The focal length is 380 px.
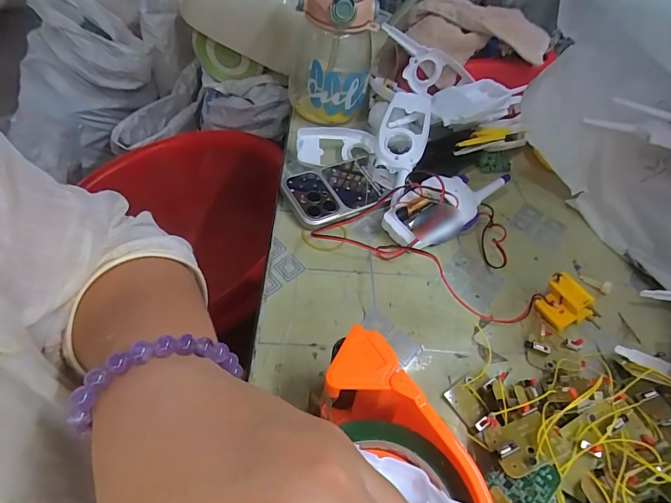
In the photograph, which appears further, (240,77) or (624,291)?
(240,77)

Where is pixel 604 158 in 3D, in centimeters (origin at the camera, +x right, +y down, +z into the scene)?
(30.9, -10.7, 44.2)

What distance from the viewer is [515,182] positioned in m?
0.489

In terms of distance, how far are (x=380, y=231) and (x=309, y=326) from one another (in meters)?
0.138

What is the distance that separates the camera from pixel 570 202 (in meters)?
0.462

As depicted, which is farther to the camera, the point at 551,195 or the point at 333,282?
the point at 551,195

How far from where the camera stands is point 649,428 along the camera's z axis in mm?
275

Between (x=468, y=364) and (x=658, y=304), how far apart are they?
21.3cm

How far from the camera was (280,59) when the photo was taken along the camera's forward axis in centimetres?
69.3

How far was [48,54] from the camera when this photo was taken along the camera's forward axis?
972mm

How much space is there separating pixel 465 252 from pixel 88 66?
39.57 inches

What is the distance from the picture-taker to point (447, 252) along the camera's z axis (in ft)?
1.308

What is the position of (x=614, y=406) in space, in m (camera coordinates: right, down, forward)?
(0.193, 0.107, 0.266)

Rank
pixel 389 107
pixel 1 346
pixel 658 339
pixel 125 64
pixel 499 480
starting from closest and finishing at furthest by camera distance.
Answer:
pixel 1 346
pixel 499 480
pixel 658 339
pixel 389 107
pixel 125 64

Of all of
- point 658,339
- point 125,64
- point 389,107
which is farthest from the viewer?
point 125,64

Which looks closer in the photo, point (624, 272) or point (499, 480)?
point (499, 480)

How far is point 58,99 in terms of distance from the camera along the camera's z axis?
1.001 m

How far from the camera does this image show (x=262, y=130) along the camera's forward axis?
714 millimetres

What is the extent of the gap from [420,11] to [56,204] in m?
0.485

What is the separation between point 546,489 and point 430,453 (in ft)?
0.285

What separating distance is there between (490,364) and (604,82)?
33.3 cm

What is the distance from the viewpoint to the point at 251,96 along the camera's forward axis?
0.688m

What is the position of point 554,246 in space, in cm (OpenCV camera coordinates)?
(23.9, -0.5, 41.9)
